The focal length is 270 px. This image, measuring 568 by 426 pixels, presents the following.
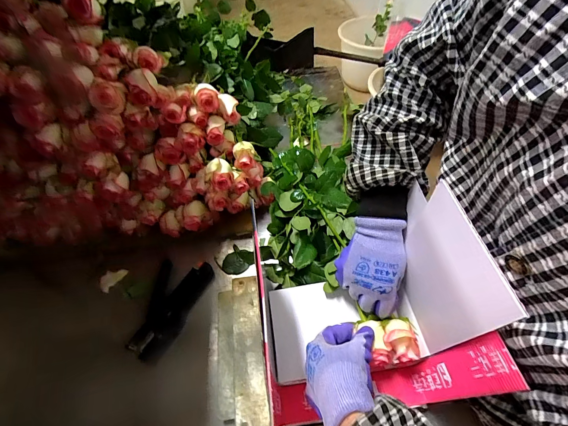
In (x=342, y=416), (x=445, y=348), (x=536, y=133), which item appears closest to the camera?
(x=536, y=133)

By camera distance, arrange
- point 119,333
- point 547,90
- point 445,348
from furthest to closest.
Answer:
1. point 119,333
2. point 445,348
3. point 547,90

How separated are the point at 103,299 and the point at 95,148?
0.916 feet

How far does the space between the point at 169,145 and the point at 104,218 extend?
233 mm

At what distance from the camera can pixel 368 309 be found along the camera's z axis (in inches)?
13.97

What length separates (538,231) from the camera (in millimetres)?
172

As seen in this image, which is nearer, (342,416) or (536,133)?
(536,133)

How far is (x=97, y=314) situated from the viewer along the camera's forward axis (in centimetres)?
50.8

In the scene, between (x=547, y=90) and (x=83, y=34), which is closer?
(x=547, y=90)

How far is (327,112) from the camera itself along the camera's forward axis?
814 millimetres

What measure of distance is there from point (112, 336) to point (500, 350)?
0.57 m

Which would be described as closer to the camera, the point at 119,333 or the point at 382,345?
the point at 382,345

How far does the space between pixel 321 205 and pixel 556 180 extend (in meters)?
0.36

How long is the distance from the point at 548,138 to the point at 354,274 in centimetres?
22.5

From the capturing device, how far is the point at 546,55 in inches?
6.19

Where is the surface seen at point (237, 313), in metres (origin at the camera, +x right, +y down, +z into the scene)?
(-0.077, 0.166, 0.453)

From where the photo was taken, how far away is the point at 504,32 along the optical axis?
6.68 inches

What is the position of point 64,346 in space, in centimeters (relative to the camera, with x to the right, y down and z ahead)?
(-38.7, 23.6, 48.5)

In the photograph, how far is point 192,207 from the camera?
1.675ft

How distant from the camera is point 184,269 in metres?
0.53

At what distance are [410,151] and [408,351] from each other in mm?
239

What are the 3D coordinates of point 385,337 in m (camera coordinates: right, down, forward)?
(0.127, 0.156, 0.343)

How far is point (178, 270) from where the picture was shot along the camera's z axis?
0.52 meters
